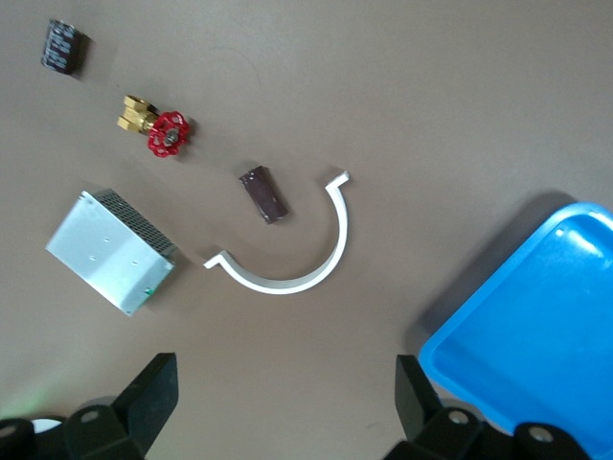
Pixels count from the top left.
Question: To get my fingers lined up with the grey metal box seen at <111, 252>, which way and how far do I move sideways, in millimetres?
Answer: Left by 223mm

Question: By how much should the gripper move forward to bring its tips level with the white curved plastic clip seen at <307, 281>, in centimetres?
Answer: 27.1cm

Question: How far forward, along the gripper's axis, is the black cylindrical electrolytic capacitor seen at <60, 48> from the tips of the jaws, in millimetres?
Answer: 241mm

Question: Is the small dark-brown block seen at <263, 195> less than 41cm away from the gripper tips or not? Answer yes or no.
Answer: Yes

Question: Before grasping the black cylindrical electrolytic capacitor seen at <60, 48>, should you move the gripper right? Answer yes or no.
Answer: No

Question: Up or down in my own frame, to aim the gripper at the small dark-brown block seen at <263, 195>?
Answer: Up

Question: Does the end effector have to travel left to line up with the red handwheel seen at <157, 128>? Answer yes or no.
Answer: Yes

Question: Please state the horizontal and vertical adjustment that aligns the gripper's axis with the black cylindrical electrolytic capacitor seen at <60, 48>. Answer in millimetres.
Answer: Left by 249mm, up by 235mm

